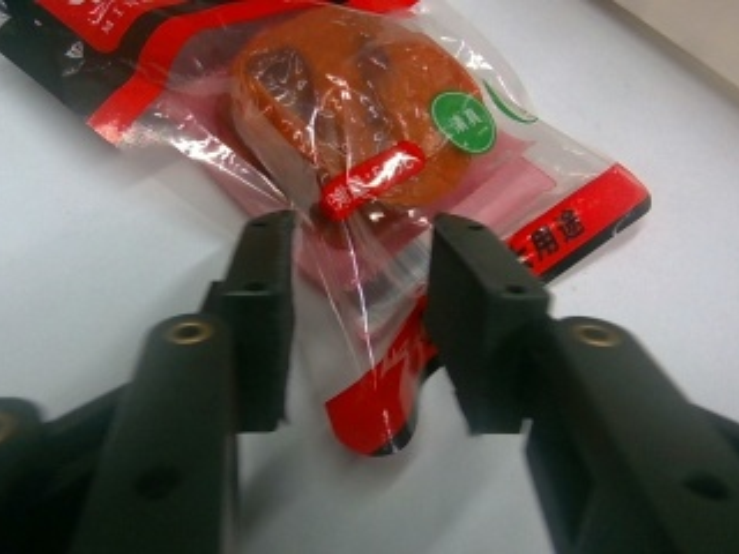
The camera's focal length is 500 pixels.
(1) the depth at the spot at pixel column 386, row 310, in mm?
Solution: 91 millimeters.
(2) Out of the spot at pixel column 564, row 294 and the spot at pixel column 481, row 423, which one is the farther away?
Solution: The spot at pixel column 564, row 294.
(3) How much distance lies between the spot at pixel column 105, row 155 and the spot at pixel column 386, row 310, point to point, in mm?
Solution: 77 millimeters.
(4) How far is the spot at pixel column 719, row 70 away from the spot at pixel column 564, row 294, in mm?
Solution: 112 millimeters.
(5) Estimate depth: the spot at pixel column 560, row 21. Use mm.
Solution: 183 millimeters.
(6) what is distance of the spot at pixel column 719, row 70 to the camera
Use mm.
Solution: 176 millimeters.
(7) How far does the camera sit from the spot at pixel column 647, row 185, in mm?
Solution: 153 millimeters.
